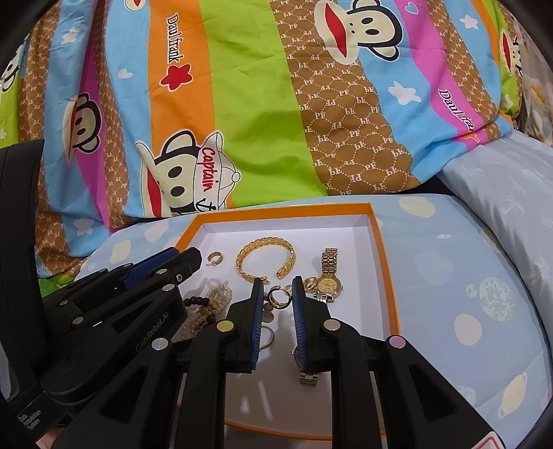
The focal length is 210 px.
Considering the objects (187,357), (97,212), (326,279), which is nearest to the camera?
(187,357)

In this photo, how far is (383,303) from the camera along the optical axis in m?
0.145

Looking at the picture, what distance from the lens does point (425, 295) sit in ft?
0.471

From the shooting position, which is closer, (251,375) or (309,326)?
(309,326)

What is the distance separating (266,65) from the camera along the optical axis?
0.975 ft

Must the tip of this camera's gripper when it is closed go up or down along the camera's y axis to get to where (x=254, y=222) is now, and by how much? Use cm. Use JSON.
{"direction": "up", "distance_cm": 4.8}

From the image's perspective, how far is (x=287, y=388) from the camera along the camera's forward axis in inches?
4.62

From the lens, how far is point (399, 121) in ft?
0.911

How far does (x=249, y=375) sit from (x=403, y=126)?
1.251ft

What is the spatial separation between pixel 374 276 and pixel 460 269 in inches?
3.69

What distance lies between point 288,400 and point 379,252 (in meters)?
0.135

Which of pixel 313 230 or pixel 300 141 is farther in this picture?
pixel 300 141

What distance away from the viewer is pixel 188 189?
34.4 centimetres

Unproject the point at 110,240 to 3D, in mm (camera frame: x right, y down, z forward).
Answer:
(-333, 16, 331)

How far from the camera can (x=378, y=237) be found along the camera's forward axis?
17.2 centimetres

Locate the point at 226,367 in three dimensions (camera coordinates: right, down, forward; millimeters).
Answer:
(-18, 47, 62)

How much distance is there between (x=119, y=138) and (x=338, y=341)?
0.560m

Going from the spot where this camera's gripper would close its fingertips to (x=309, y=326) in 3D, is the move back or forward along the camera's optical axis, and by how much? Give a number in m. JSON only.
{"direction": "back", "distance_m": 0.052}

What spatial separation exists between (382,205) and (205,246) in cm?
22.5

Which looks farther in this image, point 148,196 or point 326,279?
point 148,196

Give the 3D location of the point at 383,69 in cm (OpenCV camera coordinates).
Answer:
(20.1, -31.0, 28.4)

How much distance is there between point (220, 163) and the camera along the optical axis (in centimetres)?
35.5

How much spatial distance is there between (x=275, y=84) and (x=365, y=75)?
0.166 metres

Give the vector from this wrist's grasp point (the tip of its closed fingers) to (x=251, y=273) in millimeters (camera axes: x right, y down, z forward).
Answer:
(-26, 4, 75)

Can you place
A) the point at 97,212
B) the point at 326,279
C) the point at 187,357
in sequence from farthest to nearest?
the point at 97,212, the point at 326,279, the point at 187,357

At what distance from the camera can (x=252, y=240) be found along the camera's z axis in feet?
0.790

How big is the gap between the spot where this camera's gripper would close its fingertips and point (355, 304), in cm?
7.1
